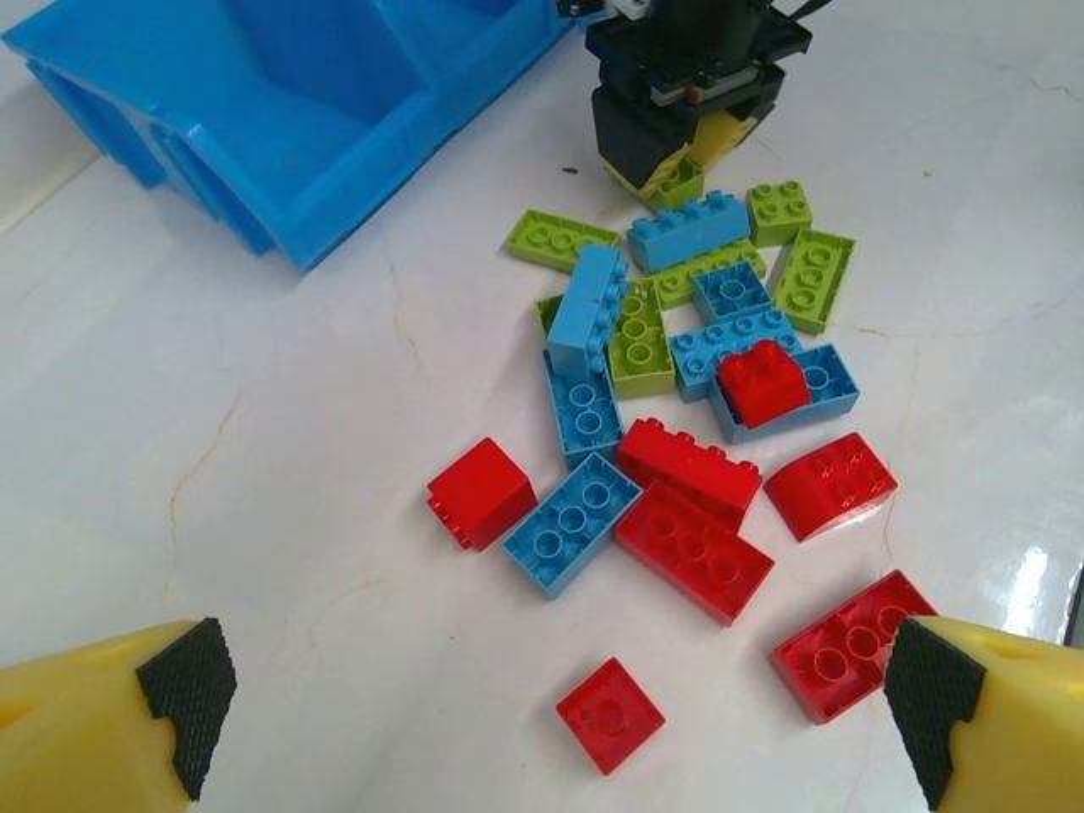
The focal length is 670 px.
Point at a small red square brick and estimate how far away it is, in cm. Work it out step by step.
Location: (610, 713)
Endpoints: (582, 683), (636, 748)
Apparent size = √((636 - 582)² + (748 - 683)²) = 85 px
Actual size ≈ 3.1 cm
Depth = focal length × actual size / apparent size = 670 × 3.1 / 85 = 24.4 cm
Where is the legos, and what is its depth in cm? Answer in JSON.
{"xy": [696, 392], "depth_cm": 34.4}
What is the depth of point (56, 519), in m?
0.368
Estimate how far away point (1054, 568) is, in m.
0.288
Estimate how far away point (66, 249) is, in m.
0.481
